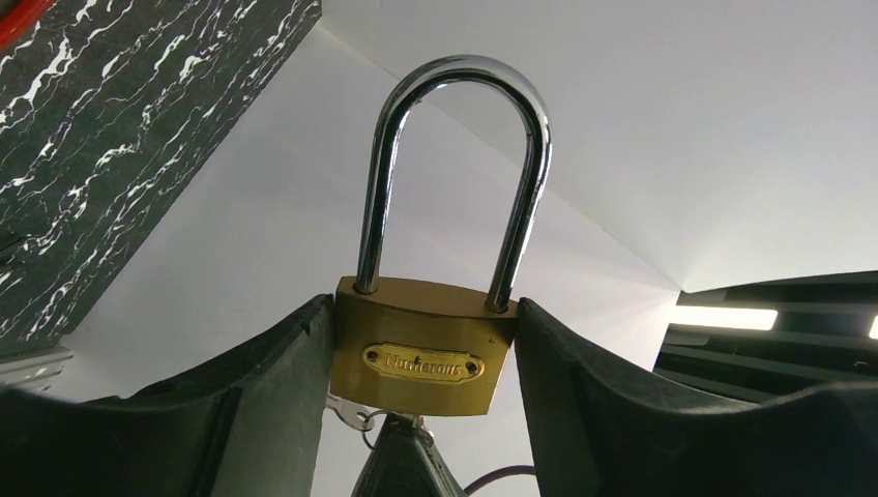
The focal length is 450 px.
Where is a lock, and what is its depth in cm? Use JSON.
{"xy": [425, 358], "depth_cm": 13.3}
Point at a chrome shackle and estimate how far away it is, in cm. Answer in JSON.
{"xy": [466, 70], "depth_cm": 11.2}
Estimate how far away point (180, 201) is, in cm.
78.4
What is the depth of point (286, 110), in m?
0.855
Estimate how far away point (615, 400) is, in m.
0.069
